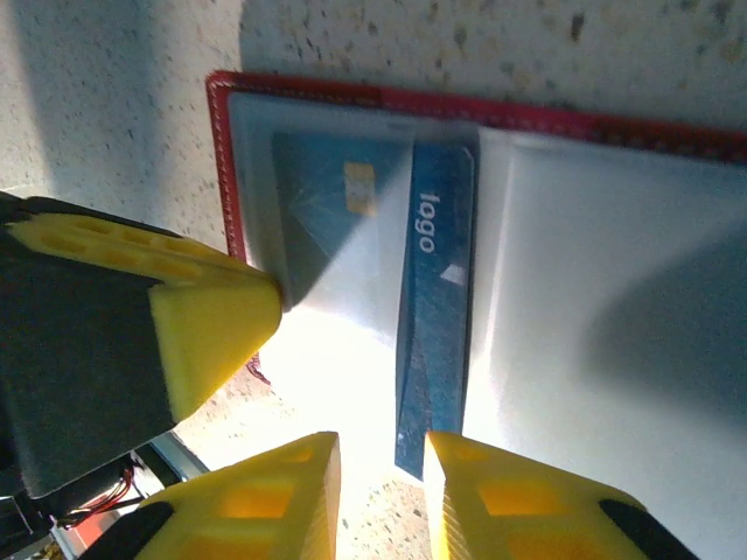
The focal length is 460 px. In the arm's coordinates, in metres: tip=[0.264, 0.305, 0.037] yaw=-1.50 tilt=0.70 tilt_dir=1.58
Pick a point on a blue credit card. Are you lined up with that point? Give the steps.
Blue credit card: at (434, 308)
Spot straight below the gripper: (449, 394)
Error right in the image ~ -0.005 m
Error up in the image ~ 0.021 m
Image right, in the arm's axes = (cos(yaw), sin(yaw)) = (cos(-1.50), sin(-1.50)) = (0.071, -0.997)
Image up, in the arm's axes = (-sin(yaw), cos(yaw)) = (0.997, 0.071)
Move = error right * image right + error up * image up = -0.005 * (0.071, -0.997) + 0.021 * (0.997, 0.071) = (0.021, 0.006) m
New position = tip + move = (0.264, 0.305) + (0.021, 0.006) = (0.285, 0.311) m
Length of the move = sqrt(0.021**2 + 0.006**2) = 0.022 m
Lined up (within 0.02 m)? 0.022 >= 0.02, so no
